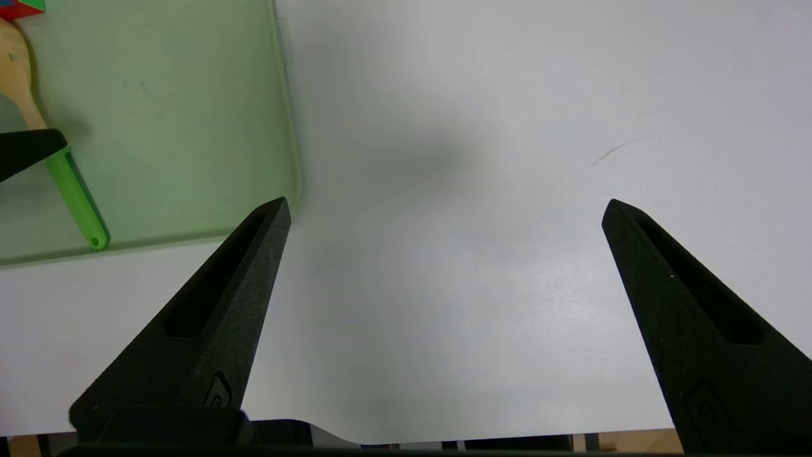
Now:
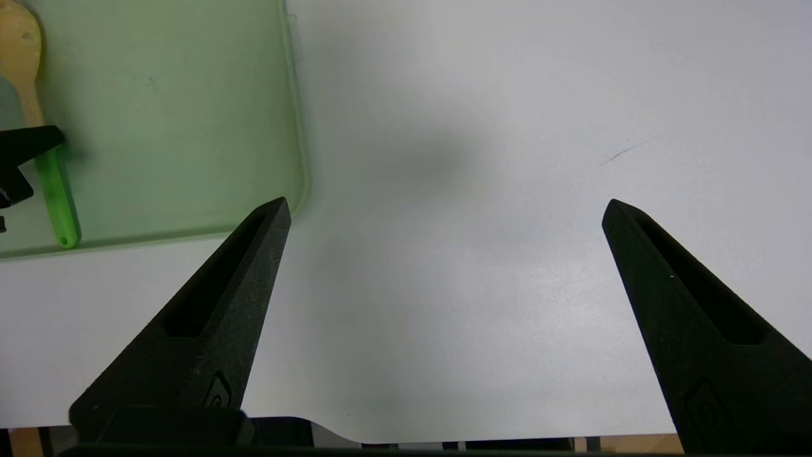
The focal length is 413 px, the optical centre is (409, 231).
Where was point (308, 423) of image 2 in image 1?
[307, 425]
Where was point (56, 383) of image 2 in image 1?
[55, 389]
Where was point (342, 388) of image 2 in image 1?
[340, 390]
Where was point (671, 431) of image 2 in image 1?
[671, 428]
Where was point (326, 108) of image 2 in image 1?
[319, 110]
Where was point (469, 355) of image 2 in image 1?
[466, 355]
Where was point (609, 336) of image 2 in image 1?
[606, 333]
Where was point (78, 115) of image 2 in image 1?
[71, 121]
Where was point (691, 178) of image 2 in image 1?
[685, 174]
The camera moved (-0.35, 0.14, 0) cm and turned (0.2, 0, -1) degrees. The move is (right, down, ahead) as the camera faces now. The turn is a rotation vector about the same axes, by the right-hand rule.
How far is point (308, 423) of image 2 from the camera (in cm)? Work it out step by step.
In image 1: (307, 425)
Lens distortion: small
Corrected for the turn = (307, 425) rotated by (-0.2, 0, 1) degrees = (303, 425)
Parallax in x = 303 − 308 = -5 px, too small to triangulate
Depth ≈ 31.2 cm
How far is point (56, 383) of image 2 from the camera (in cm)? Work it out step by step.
In image 1: (55, 389)
Lens distortion: small
Corrected for the turn = (55, 389) rotated by (-0.2, 0, 1) degrees = (52, 384)
Parallax in x = 52 − 56 = -4 px, too small to triangulate
Depth ≈ 33.4 cm
